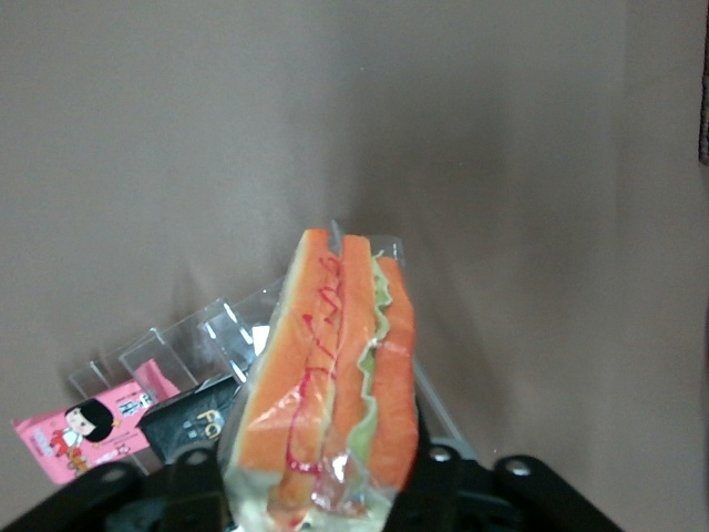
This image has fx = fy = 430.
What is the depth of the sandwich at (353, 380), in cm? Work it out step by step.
Actual span ~ 4.9 cm
Endpoints: (248, 380), (413, 380)
Span in the image = 413 - 248 = 165 px
Depth = focal length * actual span / span in the image = 430 * 4.9 / 165 = 12.8 cm
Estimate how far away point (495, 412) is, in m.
0.384
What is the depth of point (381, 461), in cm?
10.9
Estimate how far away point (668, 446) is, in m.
0.401
